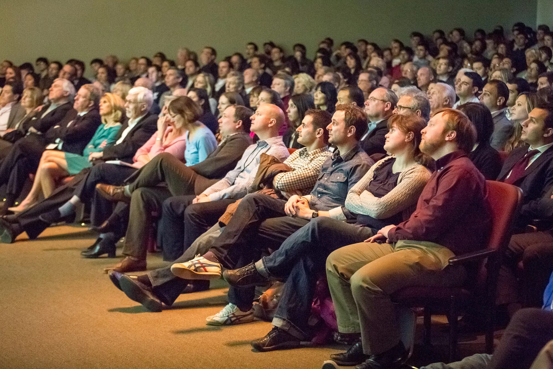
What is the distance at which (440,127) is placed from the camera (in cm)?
473

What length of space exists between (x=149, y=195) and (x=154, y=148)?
1.29m

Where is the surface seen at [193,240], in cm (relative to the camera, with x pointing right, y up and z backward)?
(-47, -32, -691)

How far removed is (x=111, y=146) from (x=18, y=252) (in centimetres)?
130

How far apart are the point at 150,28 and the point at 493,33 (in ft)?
19.3

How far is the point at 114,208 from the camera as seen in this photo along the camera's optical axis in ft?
27.8

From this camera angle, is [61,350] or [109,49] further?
[109,49]

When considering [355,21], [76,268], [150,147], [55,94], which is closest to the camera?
[76,268]

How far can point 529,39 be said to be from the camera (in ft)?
54.7

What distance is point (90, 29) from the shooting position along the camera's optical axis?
20307mm

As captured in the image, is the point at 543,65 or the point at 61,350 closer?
the point at 61,350

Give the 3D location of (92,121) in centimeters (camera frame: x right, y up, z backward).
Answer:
(-155, 53, -1025)

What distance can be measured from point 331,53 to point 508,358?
52.8 feet

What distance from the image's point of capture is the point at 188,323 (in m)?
5.70

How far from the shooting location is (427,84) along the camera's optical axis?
416 inches

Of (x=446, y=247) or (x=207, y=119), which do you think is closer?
(x=446, y=247)

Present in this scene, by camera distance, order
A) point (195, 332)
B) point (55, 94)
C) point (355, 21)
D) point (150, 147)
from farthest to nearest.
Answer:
1. point (355, 21)
2. point (55, 94)
3. point (150, 147)
4. point (195, 332)

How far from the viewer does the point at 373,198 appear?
5.03 m

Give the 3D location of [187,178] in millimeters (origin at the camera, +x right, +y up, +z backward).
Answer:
(-545, 36, -7447)

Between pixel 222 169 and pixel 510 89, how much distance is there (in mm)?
2309

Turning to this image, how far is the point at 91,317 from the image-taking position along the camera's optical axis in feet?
19.2

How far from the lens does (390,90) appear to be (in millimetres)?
7468

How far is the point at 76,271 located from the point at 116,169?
4.13 feet
